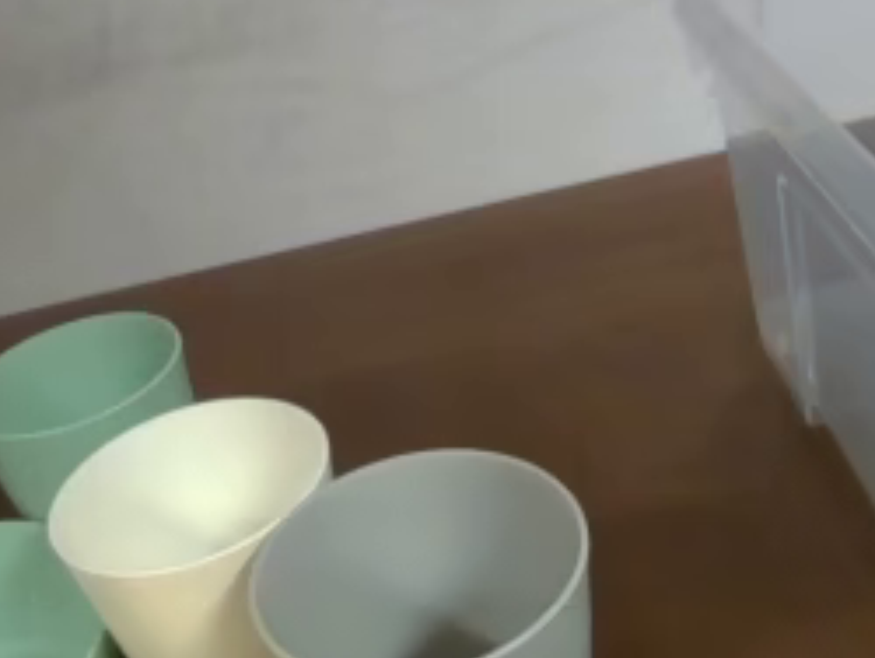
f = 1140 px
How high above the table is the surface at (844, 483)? 0.000 meters
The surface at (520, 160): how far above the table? 0.019 meters
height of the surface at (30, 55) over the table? 0.136 meters
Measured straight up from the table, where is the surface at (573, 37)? 0.076 meters
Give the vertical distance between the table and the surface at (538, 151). 0.022 meters
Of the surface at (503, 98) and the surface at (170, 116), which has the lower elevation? the surface at (503, 98)
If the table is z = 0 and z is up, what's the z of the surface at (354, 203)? 0.016 meters
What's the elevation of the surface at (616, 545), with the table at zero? 0.000 meters
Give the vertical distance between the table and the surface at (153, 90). 0.103 meters
